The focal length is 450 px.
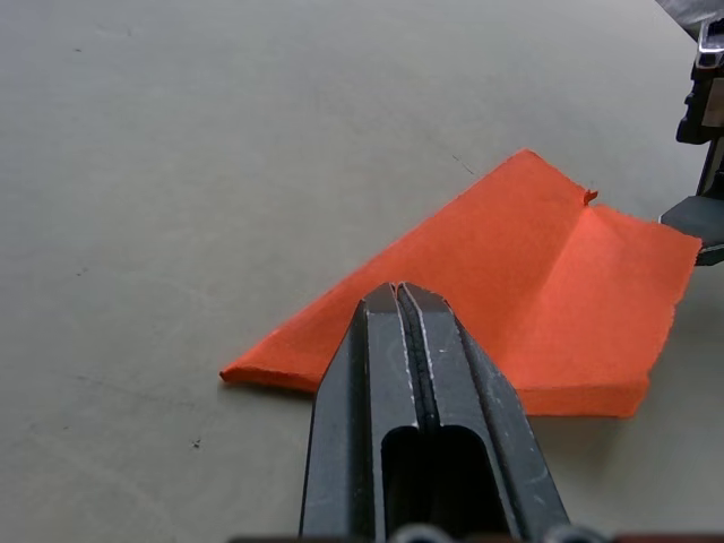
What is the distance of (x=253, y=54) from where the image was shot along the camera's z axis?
135mm

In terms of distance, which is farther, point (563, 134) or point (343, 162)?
point (563, 134)

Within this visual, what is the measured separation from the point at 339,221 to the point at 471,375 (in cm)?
6.5

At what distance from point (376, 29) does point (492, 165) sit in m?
0.072

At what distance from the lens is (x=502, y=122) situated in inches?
7.37

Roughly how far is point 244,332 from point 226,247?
0.021 metres

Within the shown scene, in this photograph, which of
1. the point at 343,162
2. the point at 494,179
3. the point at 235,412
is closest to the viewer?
the point at 235,412

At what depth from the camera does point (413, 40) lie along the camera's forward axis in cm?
18.5

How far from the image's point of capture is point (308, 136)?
0.422ft

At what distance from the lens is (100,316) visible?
3.23 inches

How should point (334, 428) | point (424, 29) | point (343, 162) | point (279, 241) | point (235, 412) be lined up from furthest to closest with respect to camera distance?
point (424, 29) → point (343, 162) → point (279, 241) → point (235, 412) → point (334, 428)

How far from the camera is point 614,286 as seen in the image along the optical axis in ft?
0.450

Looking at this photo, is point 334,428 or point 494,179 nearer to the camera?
point 334,428

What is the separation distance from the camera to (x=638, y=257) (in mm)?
146

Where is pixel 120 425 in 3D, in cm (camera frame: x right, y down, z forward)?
(-4.1, 2.7, 7.5)

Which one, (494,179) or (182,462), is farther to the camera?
(494,179)

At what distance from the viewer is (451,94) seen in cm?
17.8

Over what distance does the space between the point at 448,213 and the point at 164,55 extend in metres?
0.092

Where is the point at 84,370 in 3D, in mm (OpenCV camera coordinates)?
(-48, 17, 77)

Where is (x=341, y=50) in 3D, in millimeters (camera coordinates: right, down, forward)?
(-7, -78, 158)

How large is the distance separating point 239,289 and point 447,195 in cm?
7.9

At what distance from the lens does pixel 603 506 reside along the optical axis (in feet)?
0.372

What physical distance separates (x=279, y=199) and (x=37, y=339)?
0.060 m
